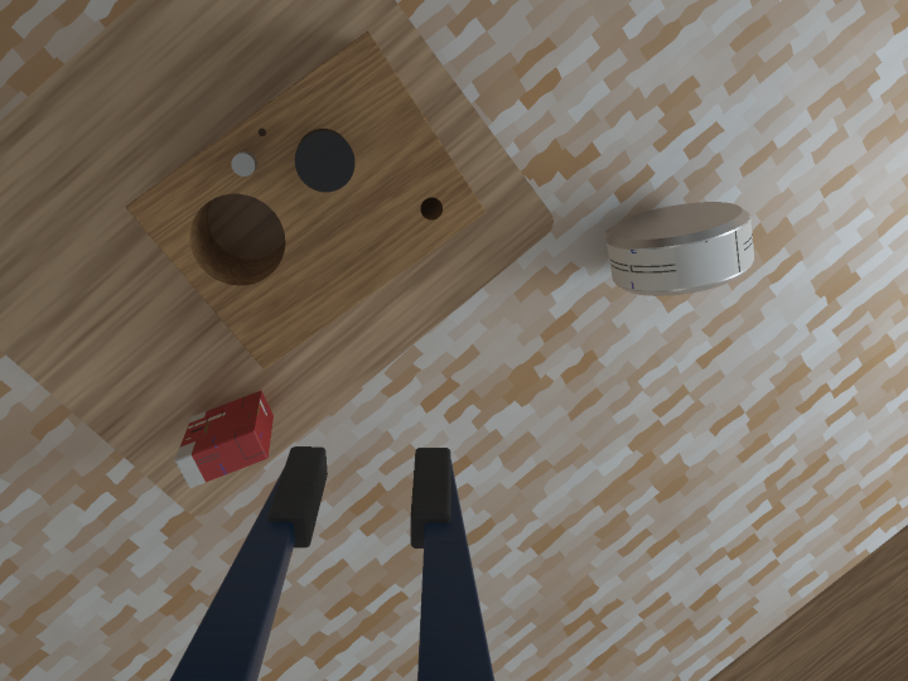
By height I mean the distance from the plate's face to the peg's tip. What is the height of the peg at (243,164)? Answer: approx. 0.6 in
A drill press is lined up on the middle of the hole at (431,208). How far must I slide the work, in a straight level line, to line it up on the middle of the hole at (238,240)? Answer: approx. 4.0 in
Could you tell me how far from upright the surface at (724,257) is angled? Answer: approx. 80°
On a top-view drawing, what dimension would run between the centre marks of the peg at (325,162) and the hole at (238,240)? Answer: approx. 2.5 in
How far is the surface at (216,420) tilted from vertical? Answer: approx. 0°
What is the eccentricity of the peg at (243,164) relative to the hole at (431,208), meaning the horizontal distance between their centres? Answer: approx. 3.9 in
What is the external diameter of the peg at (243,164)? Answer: approx. 0.4 in
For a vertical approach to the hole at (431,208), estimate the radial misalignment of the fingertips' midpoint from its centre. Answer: approx. 2.1 in
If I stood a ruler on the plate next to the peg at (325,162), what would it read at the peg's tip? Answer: approx. 1.4 in
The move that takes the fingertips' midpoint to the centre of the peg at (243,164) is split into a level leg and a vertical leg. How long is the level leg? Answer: approx. 2.2 in
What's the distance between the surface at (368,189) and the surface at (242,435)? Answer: approx. 6.2 in
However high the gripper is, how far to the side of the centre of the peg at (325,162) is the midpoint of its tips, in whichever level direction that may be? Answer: approx. 1.5 in
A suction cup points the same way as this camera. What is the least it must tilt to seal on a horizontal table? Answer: approx. 20°
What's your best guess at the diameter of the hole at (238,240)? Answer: approx. 1.9 in
